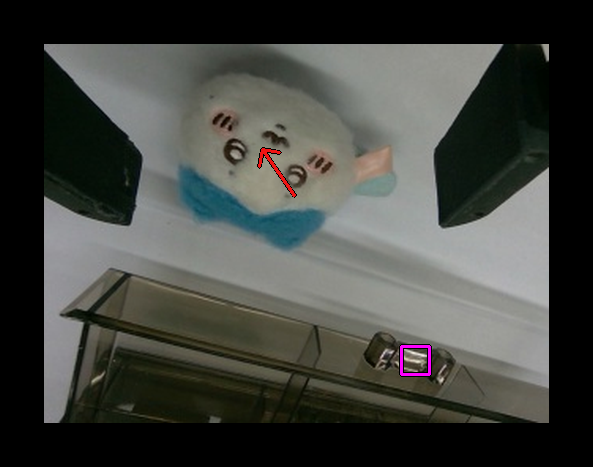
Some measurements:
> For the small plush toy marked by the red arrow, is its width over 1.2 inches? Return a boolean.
True
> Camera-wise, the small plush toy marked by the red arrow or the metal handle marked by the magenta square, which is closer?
small plush toy
